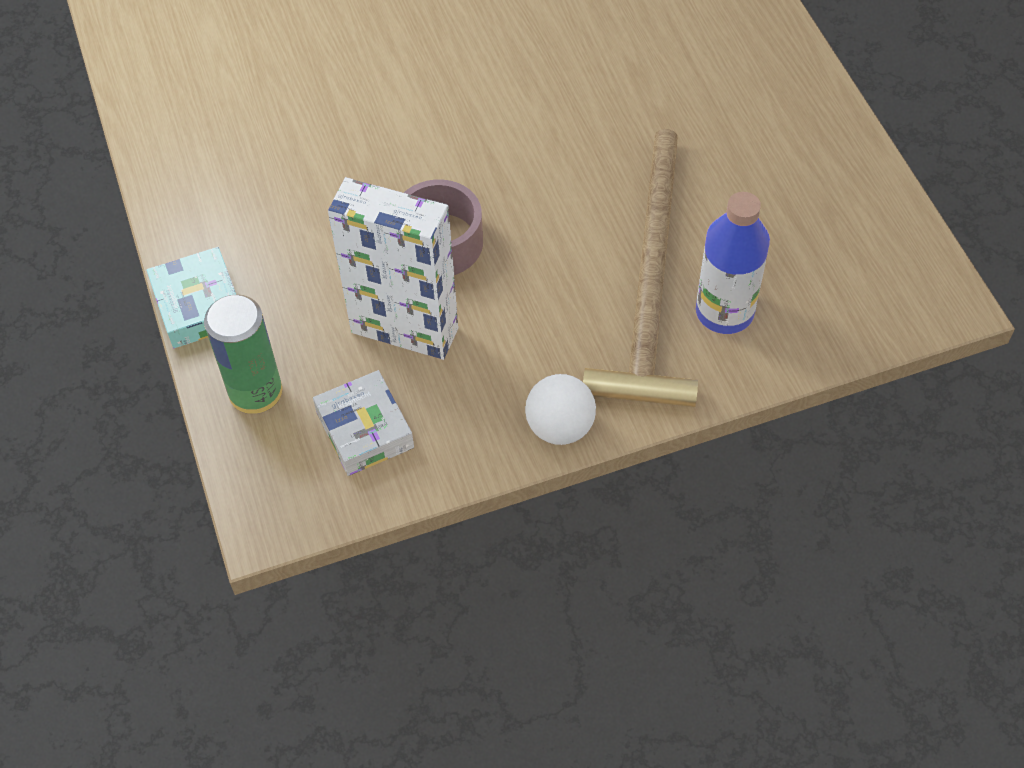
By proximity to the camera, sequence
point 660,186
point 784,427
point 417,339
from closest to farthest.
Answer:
point 417,339
point 660,186
point 784,427

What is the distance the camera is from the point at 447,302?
56.48 inches

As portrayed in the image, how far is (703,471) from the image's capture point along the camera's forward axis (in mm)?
2328

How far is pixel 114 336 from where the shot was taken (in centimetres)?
248.3

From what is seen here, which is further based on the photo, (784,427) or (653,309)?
(784,427)

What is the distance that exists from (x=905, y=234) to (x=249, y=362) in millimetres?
692

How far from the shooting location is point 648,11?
5.707 feet

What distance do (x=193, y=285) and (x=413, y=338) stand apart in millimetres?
233

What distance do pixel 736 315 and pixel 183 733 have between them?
1.100 meters

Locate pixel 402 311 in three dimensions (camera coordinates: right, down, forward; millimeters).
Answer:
(-105, -70, 1437)

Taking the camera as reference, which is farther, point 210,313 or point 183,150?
point 183,150

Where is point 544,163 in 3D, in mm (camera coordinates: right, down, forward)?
(35, -239, 1620)

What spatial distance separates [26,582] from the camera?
2247mm

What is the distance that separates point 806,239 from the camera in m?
1.559

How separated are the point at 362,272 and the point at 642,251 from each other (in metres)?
0.306

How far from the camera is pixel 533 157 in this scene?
162.4 centimetres

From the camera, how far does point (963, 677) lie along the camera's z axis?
2.143 m
